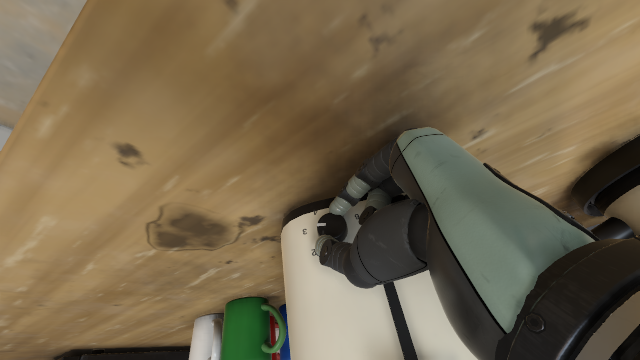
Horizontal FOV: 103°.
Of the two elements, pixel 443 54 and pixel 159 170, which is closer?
pixel 443 54

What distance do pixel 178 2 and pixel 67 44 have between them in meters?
0.053

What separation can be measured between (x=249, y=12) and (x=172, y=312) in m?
0.505

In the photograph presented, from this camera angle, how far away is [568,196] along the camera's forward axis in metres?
0.311

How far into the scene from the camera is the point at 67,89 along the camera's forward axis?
0.405ft

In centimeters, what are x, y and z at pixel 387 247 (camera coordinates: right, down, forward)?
(2.6, 2.6, 9.9)

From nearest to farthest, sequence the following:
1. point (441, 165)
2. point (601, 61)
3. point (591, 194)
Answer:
point (441, 165) → point (601, 61) → point (591, 194)

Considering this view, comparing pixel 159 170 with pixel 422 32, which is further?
pixel 159 170

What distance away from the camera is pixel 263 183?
203mm

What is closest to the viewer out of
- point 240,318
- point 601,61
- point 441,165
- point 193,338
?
point 441,165

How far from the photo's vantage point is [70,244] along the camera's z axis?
0.753 ft

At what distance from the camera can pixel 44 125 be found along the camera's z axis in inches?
5.36

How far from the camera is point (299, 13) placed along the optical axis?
0.370 feet

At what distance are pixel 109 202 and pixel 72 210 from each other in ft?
0.096

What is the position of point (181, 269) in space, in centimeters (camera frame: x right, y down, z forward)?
(-16.7, 10.8, 30.8)

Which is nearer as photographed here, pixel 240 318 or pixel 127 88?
pixel 127 88

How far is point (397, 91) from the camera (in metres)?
0.153

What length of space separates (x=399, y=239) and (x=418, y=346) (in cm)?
10.1

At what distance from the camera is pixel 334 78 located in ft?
0.460

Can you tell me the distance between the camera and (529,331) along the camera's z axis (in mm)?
53

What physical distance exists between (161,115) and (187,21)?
0.056 meters

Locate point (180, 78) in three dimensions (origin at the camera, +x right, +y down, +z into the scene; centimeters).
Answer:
(-6.9, -5.1, 12.7)

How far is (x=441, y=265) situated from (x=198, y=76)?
0.441 ft
